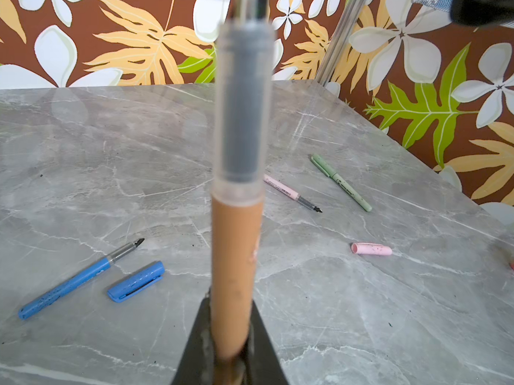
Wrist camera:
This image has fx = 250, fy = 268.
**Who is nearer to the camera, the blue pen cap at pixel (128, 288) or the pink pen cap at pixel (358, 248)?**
The blue pen cap

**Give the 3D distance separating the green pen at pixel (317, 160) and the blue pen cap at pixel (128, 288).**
38.1 centimetres

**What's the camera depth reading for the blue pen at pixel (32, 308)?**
22.6 centimetres

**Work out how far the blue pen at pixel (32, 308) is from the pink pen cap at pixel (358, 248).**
38.3 centimetres

